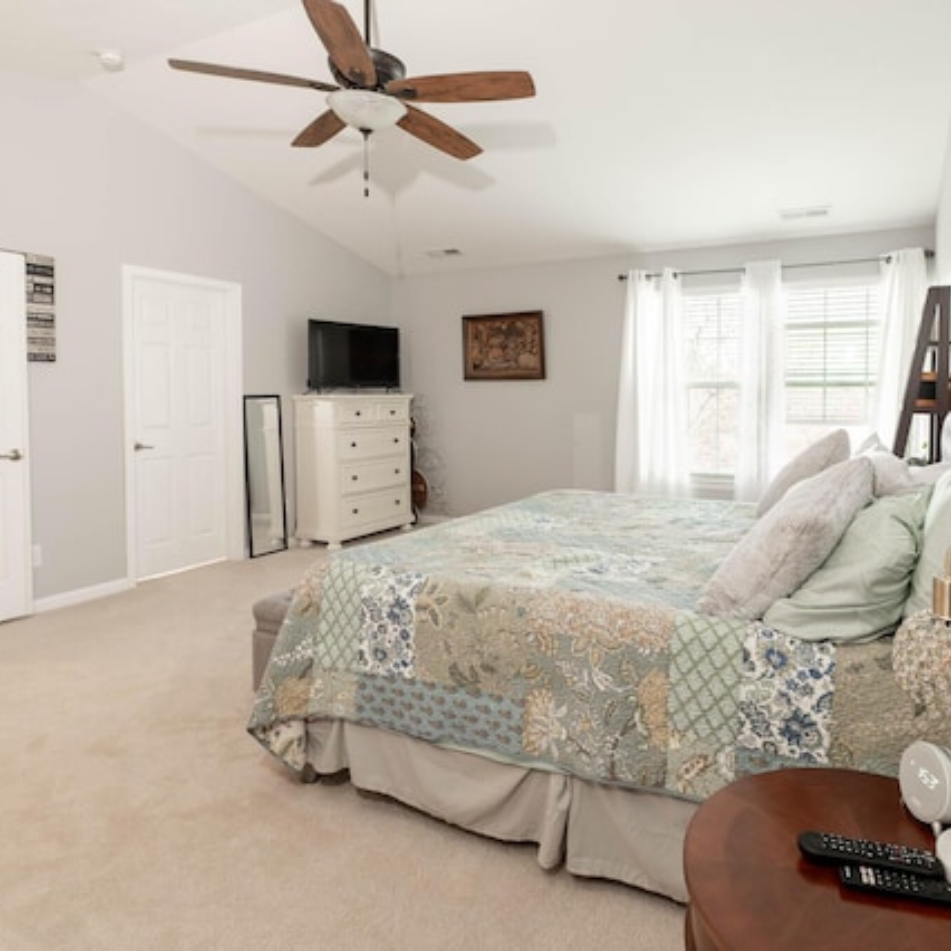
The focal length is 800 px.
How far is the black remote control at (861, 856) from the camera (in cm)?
110.7
